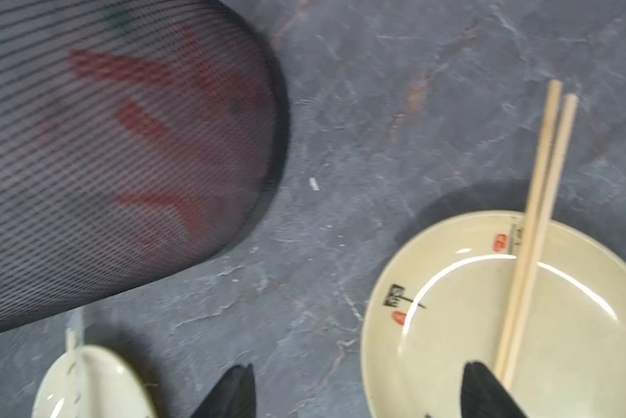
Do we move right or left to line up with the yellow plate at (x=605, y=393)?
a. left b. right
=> b.
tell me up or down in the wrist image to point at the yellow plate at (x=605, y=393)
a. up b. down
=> b.
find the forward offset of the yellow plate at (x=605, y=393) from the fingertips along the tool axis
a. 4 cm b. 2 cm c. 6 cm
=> c.
